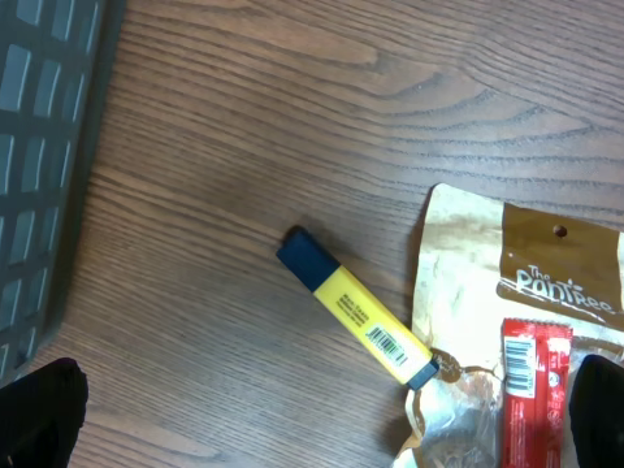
how much further back is the spot at <125, 303> compared to the spot at <619, 446>
Use millimetres. Answer: Roughly 206 mm
what depth is the spot at <355, 411> at
Use millimetres. Answer: Roughly 281 mm
The spot at <29, 172> is how far from the camera? Use millimetres. Answer: Roughly 195 mm
quick check: the spot at <514, 182> or the spot at <125, 408> closer to cam? Answer: The spot at <514, 182>
Estimate depth: the spot at <380, 265>. Use millimetres. Answer: Roughly 266 mm
